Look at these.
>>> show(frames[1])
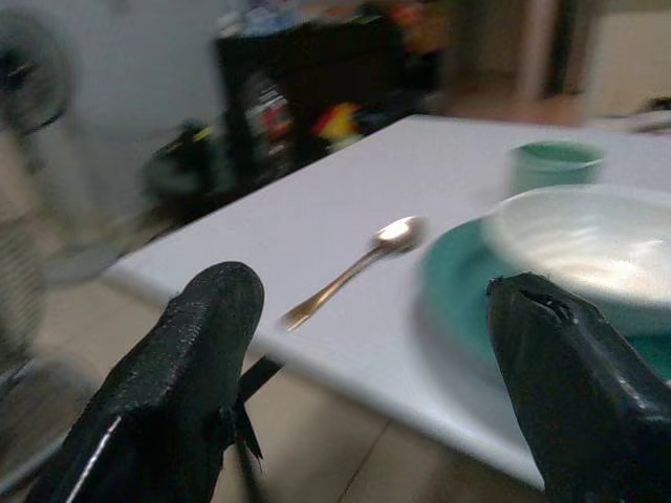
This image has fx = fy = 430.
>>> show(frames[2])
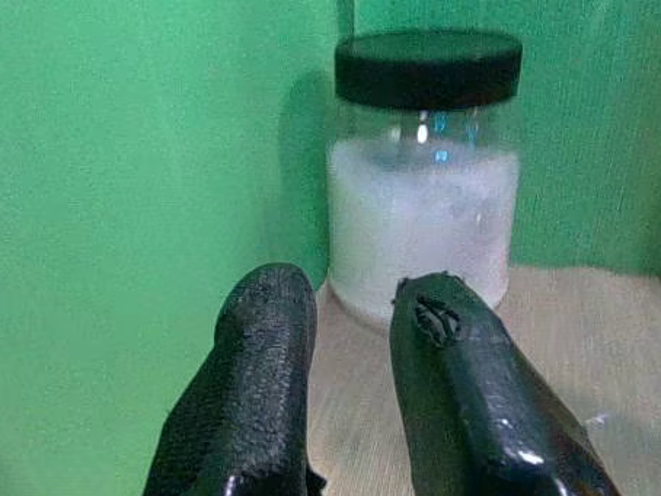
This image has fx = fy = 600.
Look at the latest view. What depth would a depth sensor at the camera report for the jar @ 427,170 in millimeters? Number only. 307
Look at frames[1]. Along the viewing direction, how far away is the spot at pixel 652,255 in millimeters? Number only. 312
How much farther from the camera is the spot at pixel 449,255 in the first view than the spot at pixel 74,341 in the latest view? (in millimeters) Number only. 139
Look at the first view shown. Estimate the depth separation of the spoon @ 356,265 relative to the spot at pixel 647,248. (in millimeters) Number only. 85
